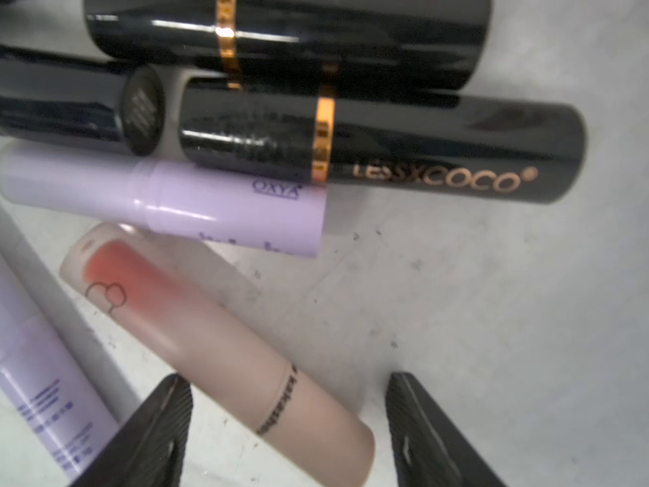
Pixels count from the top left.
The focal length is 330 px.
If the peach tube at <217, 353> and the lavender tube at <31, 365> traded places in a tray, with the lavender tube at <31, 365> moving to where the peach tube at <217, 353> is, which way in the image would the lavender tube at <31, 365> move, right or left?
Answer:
right
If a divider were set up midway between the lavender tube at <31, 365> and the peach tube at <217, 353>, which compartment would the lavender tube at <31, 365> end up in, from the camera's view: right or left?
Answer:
left
